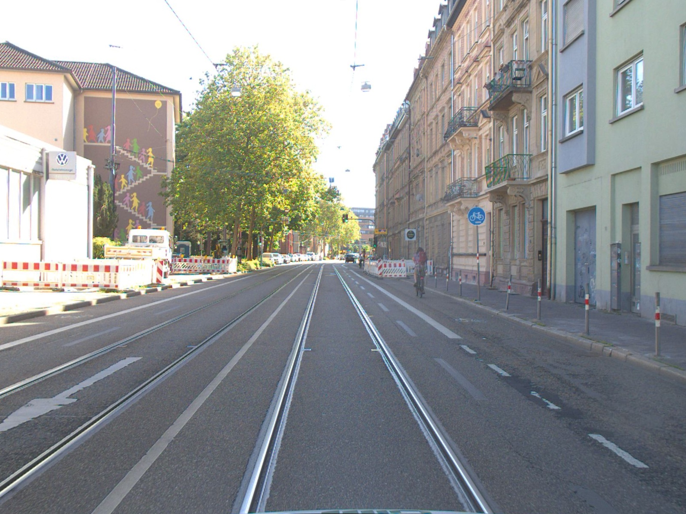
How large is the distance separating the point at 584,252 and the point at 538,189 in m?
4.26

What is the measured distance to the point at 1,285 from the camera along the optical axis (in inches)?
1032

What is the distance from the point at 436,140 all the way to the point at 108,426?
4455 centimetres

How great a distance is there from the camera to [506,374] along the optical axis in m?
9.33

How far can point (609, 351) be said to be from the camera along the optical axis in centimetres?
1172

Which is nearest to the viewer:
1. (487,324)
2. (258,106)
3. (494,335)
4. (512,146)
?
(494,335)

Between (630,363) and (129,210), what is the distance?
168 feet

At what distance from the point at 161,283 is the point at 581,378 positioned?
25.9 metres

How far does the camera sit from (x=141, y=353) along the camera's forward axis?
10675 millimetres

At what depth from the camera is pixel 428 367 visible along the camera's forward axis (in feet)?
31.8

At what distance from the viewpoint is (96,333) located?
1307 centimetres

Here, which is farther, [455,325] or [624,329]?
[455,325]

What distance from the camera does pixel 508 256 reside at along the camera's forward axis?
29298 mm

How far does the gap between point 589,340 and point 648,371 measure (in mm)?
2715

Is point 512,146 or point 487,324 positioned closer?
point 487,324

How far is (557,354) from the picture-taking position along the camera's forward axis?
11.6 metres

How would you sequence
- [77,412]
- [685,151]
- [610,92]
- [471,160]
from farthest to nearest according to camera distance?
[471,160], [610,92], [685,151], [77,412]

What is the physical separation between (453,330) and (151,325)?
21.0 feet

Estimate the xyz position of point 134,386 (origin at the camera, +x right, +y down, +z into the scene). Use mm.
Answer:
(-2448, 1453, 8137)

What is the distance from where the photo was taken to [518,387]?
331 inches

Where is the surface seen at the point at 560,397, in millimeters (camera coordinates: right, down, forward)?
(2482, 1532, 7915)

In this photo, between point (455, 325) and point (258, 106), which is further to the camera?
point (258, 106)

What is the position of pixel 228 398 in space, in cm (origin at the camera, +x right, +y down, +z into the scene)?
(-122, 143, 736)
